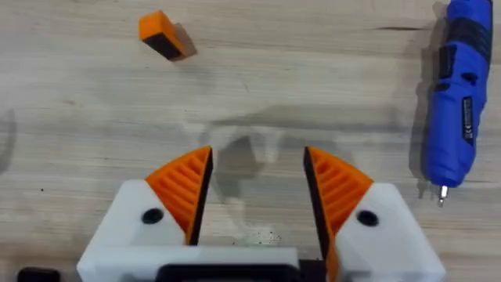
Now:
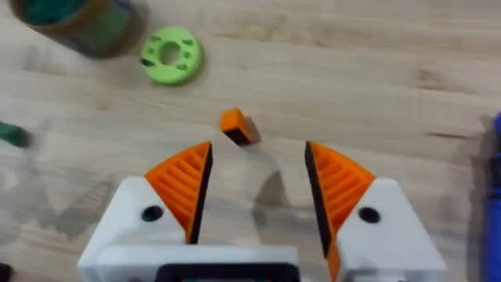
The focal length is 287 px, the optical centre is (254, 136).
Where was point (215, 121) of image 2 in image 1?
[135, 30]
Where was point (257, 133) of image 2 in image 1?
[191, 44]
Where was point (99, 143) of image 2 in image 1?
out of view
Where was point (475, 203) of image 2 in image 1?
[422, 96]
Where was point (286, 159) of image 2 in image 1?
[230, 72]
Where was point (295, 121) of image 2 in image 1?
[235, 24]
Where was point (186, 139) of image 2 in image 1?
[105, 60]
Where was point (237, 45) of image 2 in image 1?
out of view
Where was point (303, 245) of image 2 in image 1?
[257, 161]
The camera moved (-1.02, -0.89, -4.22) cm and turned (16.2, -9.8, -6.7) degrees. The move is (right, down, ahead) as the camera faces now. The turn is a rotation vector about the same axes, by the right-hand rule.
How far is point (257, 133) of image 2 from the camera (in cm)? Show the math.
In image 1: (191, 44)
Lens distortion: small
With the camera's turn undone = (191, 44) rotated by (-16.2, 9.8, 6.7) degrees = (249, 126)
Disparity in x = 249 - 257 = -8 px, too small to triangulate
Depth by eye ≈ 40.2 cm
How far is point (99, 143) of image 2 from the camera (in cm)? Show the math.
In image 1: out of view, so can't triangulate
Depth by eye ≈ 43.7 cm
